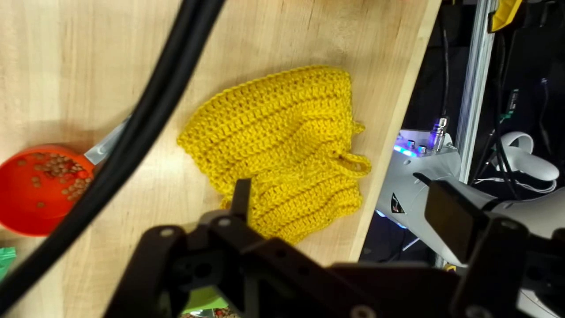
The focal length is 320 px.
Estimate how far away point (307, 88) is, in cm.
30.6
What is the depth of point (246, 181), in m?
0.148
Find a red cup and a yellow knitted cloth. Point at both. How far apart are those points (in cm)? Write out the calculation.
Red cup: at (40, 190), depth ~ 28.9 cm
Yellow knitted cloth: at (283, 141), depth ~ 31.3 cm
Gap across the image ~ 22.1 cm
Depth gap = 31.3 - 28.9 = 2.4 cm
Straight-line distance = sqrt(gap across the image**2 + depth gap**2) = sqrt(22.1**2 + 2.4**2) = 22.2 cm
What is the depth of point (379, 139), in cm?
39.9
